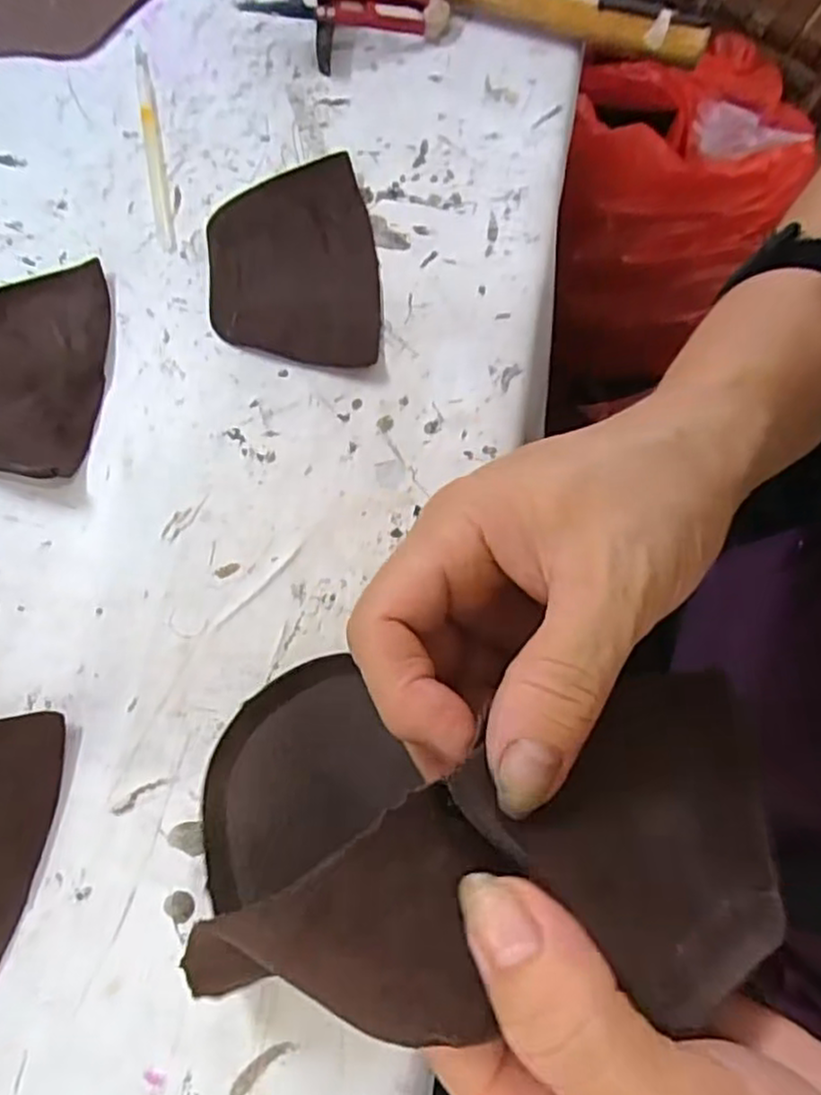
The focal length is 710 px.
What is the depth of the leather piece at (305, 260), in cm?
31.3
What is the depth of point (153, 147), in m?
0.342
